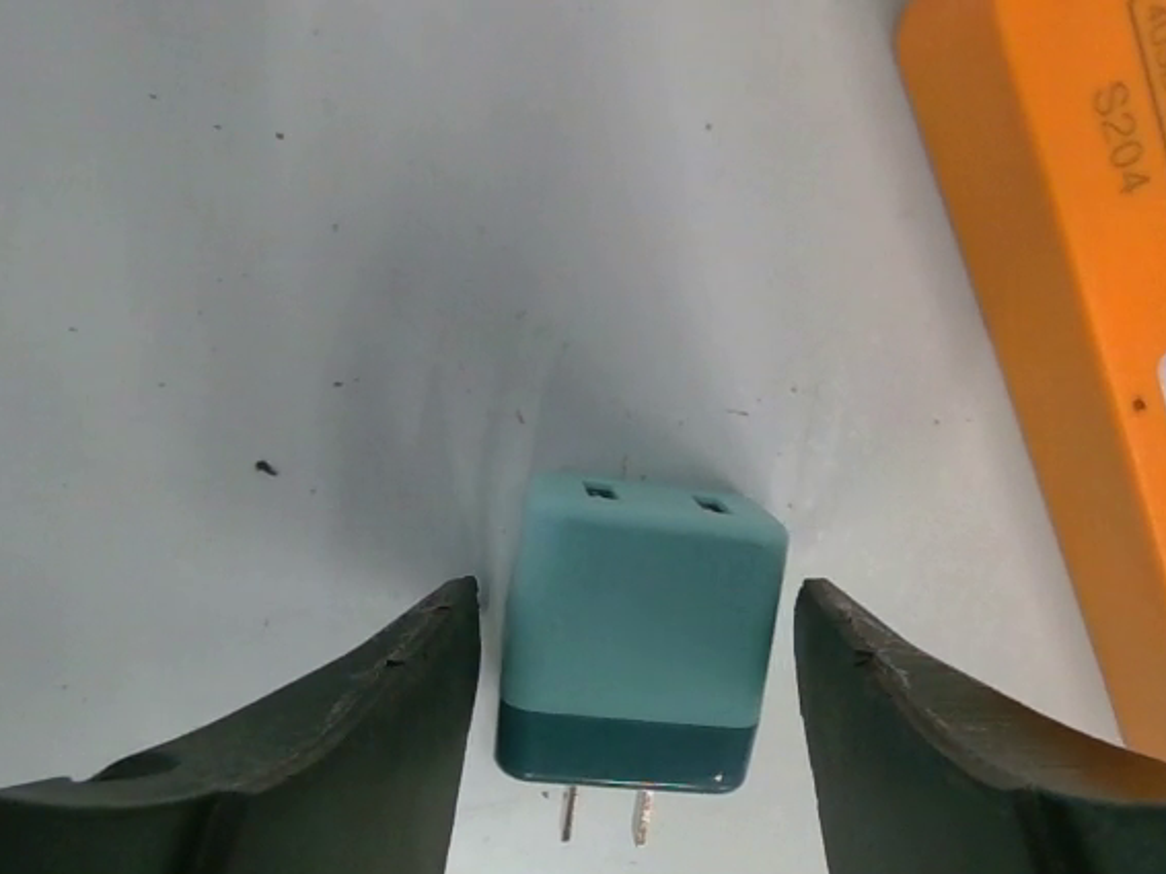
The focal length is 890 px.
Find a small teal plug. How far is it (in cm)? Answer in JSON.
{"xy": [646, 585], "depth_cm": 12.8}
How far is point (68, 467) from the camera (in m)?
0.14
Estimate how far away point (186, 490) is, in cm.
14.0
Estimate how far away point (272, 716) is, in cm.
9.0
